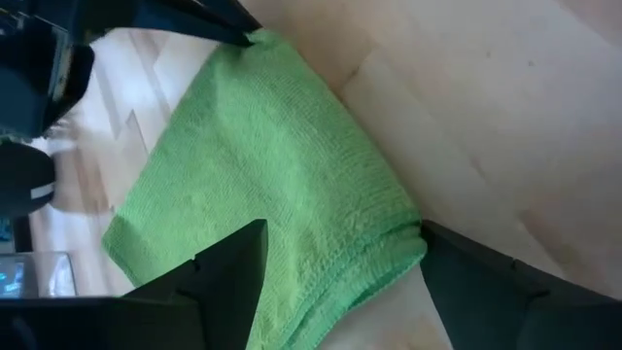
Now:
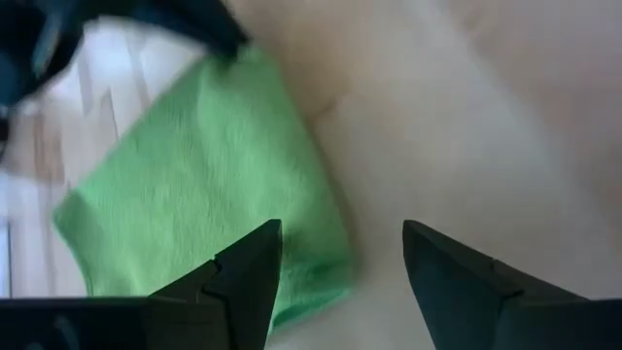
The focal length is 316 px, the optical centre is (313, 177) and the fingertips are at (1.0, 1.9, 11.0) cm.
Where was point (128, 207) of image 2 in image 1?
[168, 219]
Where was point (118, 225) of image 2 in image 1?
[161, 239]
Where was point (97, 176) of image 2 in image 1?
[135, 196]
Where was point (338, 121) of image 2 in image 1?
[366, 82]
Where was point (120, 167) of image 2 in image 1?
[154, 183]
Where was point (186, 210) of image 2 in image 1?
[224, 209]
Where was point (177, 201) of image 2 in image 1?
[214, 203]
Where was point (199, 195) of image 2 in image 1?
[235, 192]
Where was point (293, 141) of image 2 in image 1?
[322, 112]
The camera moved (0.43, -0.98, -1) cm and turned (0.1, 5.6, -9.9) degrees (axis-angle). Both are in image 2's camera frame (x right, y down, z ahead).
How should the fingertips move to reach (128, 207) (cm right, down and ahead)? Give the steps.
Same point in image 1: (168, 219)
Lens distortion: small
Corrected for the turn = (168, 219) rotated by (-0.1, -5.6, 9.9) degrees = (123, 192)
Parallax in y = 192 - 207 = -15 px
Pixels from centre = 192 - 177 = 15 px
Depth = (focal length · move down - pixels from centre · move ahead) / parallax = (316 · (-0.98) - 15 · (-1)) / (-15) = (-309.68 - (-15)) / (-15) = -294.68 / (-15) = 19.6 cm
Right of the camera ≈ -11.6 cm
Down from the camera ≈ 1.9 cm
Offset = (right, down, depth) - fingertips = (-11.6, 1.9, 19.6) - (1.0, 1.9, 11.0) = (-12.6, 0.0, 8.6) cm
Would the fingertips close on that exact spot? no
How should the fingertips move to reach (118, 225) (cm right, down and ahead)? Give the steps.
Same point in image 1: (161, 239)
Lens distortion: small
Corrected for the turn = (161, 239) rotated by (-0.1, -5.6, 9.9) degrees = (112, 212)
Parallax in y = 212 - 225 = -13 px
Pixels from centre = 212 - 177 = 35 px
Depth = (focal length · move down - pixels from centre · move ahead) / parallax = (316 · (-0.98) - 35 · (-1)) / (-13) = (-309.68 - (-35)) / (-13) = -274.68 / (-13) = 21.1 cm
Right of the camera ≈ -13.2 cm
Down from the camera ≈ 3.2 cm
Offset = (right, down, depth) - fingertips = (-13.2, 3.2, 21.1) - (1.0, 1.9, 11.0) = (-14.2, 1.3, 10.1) cm
Would the fingertips close on that exact spot? no
